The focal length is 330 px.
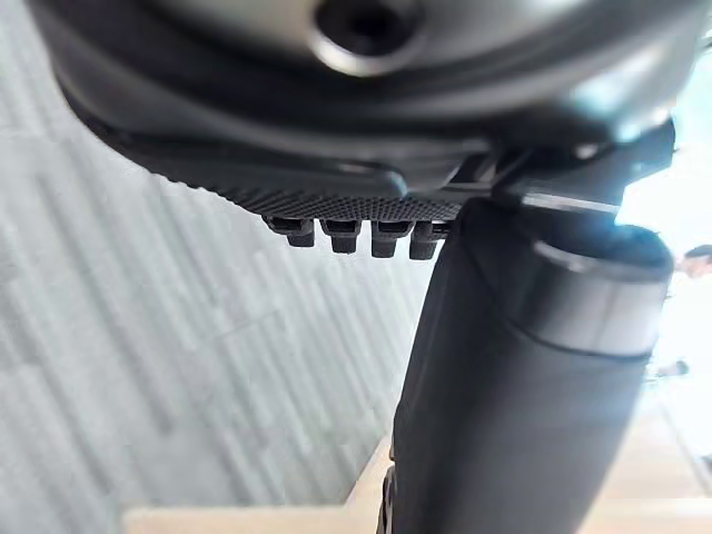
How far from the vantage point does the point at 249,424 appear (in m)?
0.84

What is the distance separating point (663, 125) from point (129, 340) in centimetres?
83.0

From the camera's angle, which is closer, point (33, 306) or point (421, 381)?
point (421, 381)

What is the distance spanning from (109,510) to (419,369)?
0.78 m

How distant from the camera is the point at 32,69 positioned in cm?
64.1

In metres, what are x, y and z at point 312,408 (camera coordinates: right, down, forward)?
(-0.182, 0.386, 1.034)

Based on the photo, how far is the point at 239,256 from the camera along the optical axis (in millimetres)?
968

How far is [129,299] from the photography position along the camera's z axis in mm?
693

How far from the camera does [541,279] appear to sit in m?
0.04

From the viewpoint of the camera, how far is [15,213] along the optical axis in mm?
571

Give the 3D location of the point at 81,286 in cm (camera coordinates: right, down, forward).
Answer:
(-54.9, 0.3, 63.0)

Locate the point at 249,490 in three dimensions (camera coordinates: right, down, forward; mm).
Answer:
(-288, 489, 793)

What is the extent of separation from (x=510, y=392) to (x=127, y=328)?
2.665 ft

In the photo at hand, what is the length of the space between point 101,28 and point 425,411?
7.4cm

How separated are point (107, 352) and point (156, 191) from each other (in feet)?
1.29

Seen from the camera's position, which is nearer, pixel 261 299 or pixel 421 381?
pixel 421 381

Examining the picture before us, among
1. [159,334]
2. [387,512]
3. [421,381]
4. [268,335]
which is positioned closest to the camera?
[421,381]

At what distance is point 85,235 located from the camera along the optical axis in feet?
2.15

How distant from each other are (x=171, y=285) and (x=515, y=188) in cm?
87.2

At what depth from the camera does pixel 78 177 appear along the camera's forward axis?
2.204 ft

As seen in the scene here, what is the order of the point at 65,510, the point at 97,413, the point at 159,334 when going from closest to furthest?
the point at 65,510, the point at 97,413, the point at 159,334

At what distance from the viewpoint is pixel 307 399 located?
1031 millimetres

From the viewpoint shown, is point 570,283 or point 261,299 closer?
point 570,283
